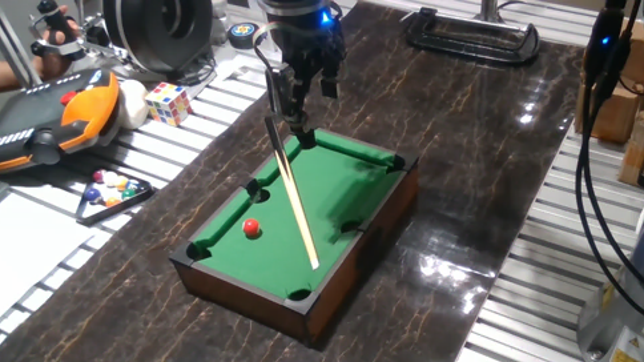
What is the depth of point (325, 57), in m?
0.780
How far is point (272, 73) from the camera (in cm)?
72.6
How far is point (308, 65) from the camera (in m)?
0.755
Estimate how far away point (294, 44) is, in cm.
72.1
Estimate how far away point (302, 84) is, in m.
0.760
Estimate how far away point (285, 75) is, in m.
0.724
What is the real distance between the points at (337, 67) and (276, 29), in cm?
12.7
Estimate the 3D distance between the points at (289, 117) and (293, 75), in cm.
5.4
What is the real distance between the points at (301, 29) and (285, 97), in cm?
8.2
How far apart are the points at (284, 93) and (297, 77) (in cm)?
3.9
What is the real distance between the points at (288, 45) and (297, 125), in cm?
10.8
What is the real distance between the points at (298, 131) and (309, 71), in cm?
8.2
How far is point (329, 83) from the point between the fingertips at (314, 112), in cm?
4.7
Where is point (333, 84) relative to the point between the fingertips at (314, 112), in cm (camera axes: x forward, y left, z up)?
0.7, -2.5, 4.0
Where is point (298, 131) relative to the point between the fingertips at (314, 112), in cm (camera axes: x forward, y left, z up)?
-3.6, 1.6, -3.2
